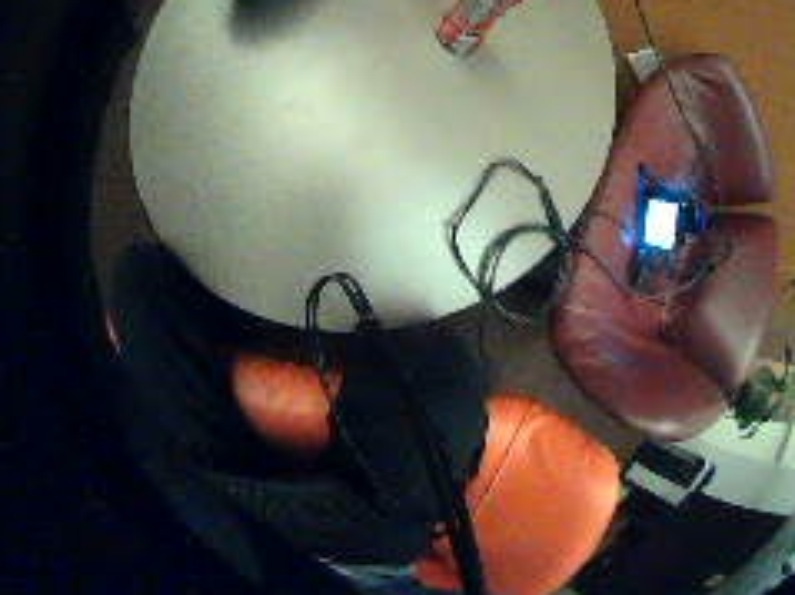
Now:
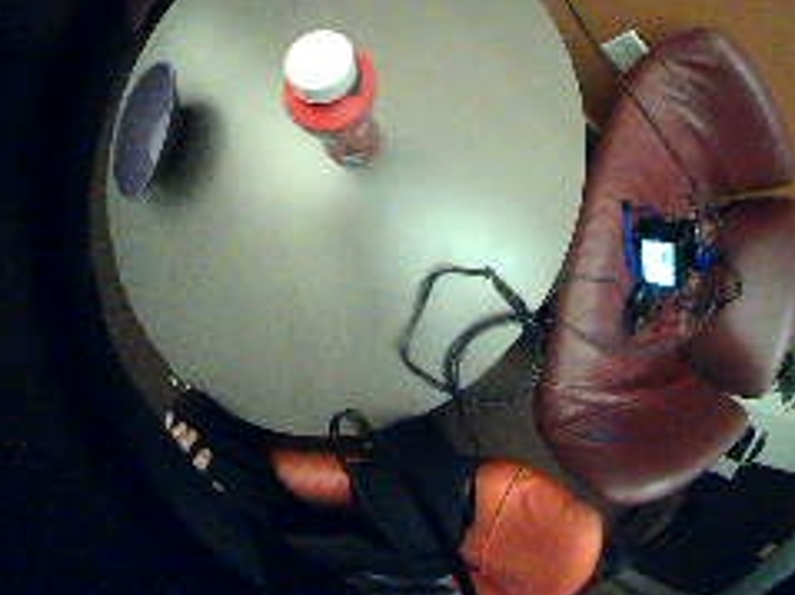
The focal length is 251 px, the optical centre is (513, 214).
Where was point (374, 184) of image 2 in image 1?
[467, 75]
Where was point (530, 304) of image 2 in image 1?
[565, 223]
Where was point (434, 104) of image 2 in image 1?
[520, 40]
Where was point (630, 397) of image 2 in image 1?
[634, 338]
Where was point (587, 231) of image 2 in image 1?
[609, 181]
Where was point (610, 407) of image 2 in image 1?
[620, 340]
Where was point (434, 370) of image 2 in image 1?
[472, 262]
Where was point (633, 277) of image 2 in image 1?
[639, 233]
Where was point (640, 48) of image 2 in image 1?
[657, 63]
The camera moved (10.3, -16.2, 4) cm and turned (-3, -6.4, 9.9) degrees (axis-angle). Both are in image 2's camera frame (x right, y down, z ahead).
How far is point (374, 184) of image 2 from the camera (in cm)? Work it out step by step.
Match in image 1: (467, 75)
Lens distortion: too large to triangulate
Estimated depth ≈ 27.3 cm
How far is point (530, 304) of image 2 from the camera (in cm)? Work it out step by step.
Match in image 1: (565, 223)
Lens distortion: small
Without the rotation = (565, 223) rotated by (3, 6.4, -9.9) degrees = (595, 198)
Parallax in y = 198 − 304 = -106 px
Pixels from centre = 198 − 214 = -16 px
Depth = (focal length × move down − pixels from centre × move ahead) ÷ parallax = (251 × (-16.2) − (-16) × 4) ÷ (-106) = (-4066.2 − (-64)) ÷ (-106) = -4002.2 ÷ (-106) = 37.8 cm
